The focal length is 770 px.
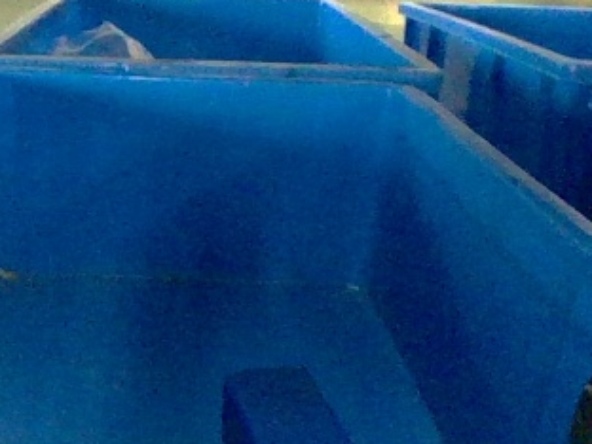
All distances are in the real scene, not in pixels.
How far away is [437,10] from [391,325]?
519 millimetres

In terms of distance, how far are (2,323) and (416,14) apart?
64.3cm

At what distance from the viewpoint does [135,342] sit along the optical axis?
1.600 feet

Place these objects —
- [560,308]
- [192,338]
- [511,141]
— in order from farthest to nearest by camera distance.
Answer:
[511,141] > [192,338] > [560,308]

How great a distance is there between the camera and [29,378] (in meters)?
0.442

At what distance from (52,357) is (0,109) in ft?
0.585

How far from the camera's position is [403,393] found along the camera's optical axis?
17.92 inches

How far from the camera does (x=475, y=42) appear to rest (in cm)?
76.1

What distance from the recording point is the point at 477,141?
0.415 m

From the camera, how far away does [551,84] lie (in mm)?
616

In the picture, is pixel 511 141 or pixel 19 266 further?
pixel 511 141

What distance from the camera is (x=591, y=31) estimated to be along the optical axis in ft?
3.394

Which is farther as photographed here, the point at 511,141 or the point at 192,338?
the point at 511,141

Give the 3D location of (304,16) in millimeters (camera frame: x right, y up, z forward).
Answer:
(8, 257, 964)

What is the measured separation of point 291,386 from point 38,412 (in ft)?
0.498

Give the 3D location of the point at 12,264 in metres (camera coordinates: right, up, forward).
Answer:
(-0.211, -0.032, 0.549)

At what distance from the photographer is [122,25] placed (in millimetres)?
952

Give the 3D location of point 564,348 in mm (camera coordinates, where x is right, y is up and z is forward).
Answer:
(100, -48, 304)

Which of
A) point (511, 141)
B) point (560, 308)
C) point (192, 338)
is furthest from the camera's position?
point (511, 141)

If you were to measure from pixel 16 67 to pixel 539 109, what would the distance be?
15.90 inches

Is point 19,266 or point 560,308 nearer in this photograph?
point 560,308

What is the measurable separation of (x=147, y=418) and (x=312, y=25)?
0.659 m

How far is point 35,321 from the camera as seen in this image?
0.498 meters
